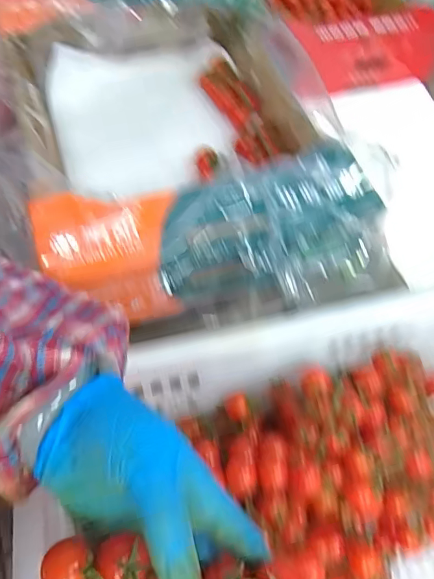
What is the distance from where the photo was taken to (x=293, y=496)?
379 millimetres

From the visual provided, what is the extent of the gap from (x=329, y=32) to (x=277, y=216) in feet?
1.591

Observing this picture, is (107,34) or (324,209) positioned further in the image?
(107,34)

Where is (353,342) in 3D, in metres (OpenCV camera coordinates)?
(0.125, 0.047, 0.442)

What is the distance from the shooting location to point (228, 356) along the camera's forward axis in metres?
0.399

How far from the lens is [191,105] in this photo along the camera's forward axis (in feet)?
1.878

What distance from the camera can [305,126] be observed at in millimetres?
493

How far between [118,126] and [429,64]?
58.0 centimetres

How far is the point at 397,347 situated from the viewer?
1.499 feet

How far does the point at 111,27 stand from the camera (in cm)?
52.9

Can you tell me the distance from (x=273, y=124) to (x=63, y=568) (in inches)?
18.93

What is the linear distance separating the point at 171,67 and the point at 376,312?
0.401 meters

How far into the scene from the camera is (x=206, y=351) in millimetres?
393

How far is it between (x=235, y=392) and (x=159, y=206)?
0.188m

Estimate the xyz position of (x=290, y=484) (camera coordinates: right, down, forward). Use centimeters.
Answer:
(5.7, 15.1, 38.0)

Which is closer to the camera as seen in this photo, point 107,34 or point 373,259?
point 373,259

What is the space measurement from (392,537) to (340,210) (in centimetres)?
29.0

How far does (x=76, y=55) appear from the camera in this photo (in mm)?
557

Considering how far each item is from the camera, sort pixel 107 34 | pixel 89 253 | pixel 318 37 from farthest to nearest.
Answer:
pixel 318 37
pixel 107 34
pixel 89 253

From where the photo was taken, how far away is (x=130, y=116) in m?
0.562

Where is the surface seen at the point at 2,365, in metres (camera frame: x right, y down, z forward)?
(-0.106, 0.037, 0.234)

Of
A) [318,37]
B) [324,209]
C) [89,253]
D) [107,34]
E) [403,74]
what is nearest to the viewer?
[89,253]

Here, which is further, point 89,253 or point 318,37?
point 318,37
